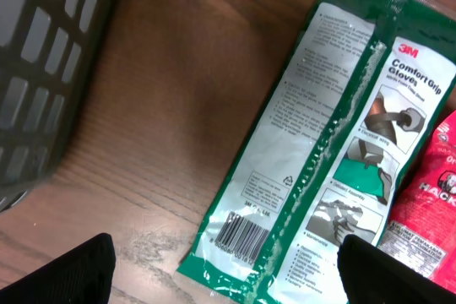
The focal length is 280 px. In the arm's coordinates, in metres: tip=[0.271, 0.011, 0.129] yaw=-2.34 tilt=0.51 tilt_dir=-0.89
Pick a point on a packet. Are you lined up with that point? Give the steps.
Packet: pixel (377, 62)
Going straight down, the gripper lands at: (213, 200)
Error right in the image ≈ 0.133 m
Error up in the image ≈ 0.115 m
Image right, in the arm's axes = (cos(yaw), sin(yaw)) = (cos(-2.34), sin(-2.34)) = (-0.696, -0.718)
Image up, in the arm's axes = (-sin(yaw), cos(yaw)) = (0.718, -0.696)
Move = error right * image right + error up * image up = 0.133 * (-0.696, -0.718) + 0.115 * (0.718, -0.696) = (-0.010, -0.176) m
New position = tip + move = (0.271, 0.011) + (-0.010, -0.176) = (0.261, -0.165) m
Length of the move = sqrt((-0.010)^2 + (-0.176)^2) = 0.176 m
Lined up (within 0.02 m)? 0.176 >= 0.02, so no
